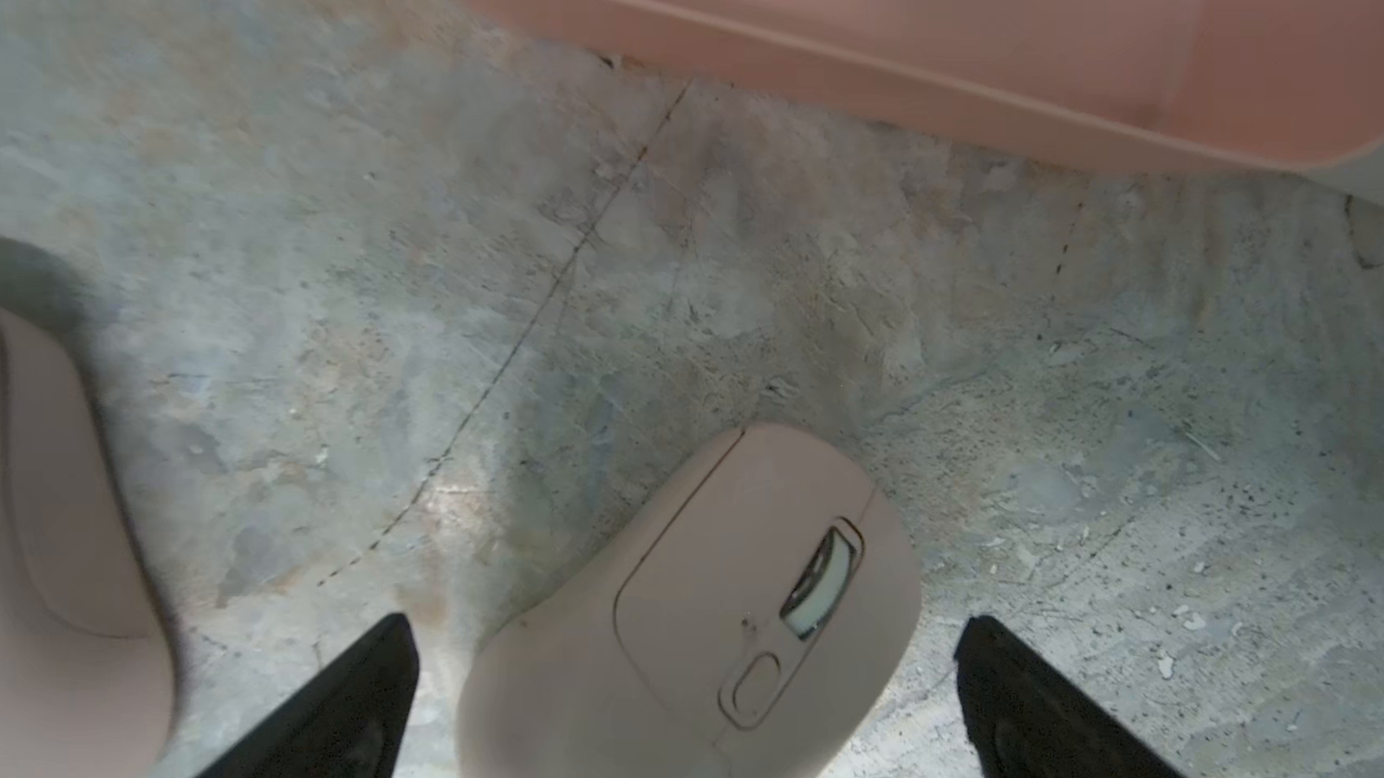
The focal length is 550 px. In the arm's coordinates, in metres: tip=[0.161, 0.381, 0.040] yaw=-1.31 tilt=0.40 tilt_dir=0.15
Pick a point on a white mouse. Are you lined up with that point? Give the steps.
White mouse: pixel (670, 696)
Spot straight below the gripper: (677, 638)
Gap right in the picture ≈ -0.001 m
Gap up in the picture ≈ -0.009 m
Picture right, in the arm's axes = (cos(yaw), sin(yaw)) = (cos(-1.31), sin(-1.31)) = (0.258, -0.966)
Picture up, in the arm's axes = (-sin(yaw), cos(yaw)) = (0.966, 0.258)
Move = gap right × picture right + gap up × picture up = -0.001 × (0.258, -0.966) + (-0.009) × (0.966, 0.258) = (-0.009, -0.001) m
New position = tip + move = (0.161, 0.381) + (-0.009, -0.001) = (0.152, 0.380) m
Distance to move = √((-0.009)² + (-0.001)²) = 0.009 m
Lined up (within 0.02 m)? 0.009 < 0.02, so yes
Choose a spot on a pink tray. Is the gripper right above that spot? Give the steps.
Pink tray: pixel (1108, 12)
Spot straight below the gripper: (677, 638)
Gap right in the picture ≈ 0.099 m
Gap up in the picture ≈ 0.119 m
Picture right, in the arm's axes = (cos(yaw), sin(yaw)) = (cos(-1.31), sin(-1.31)) = (0.258, -0.966)
Picture up, in the arm's axes = (-sin(yaw), cos(yaw)) = (0.966, 0.258)
Move = gap right × picture right + gap up × picture up = 0.099 × (0.258, -0.966) + 0.119 × (0.966, 0.258) = (0.140, -0.065) m
New position = tip + move = (0.161, 0.381) + (0.140, -0.065) = (0.301, 0.316) m
Distance to move = √(0.140² + (-0.065)²) = 0.154 m
Lined up (within 0.02 m)? 0.154 ≥ 0.02, so no
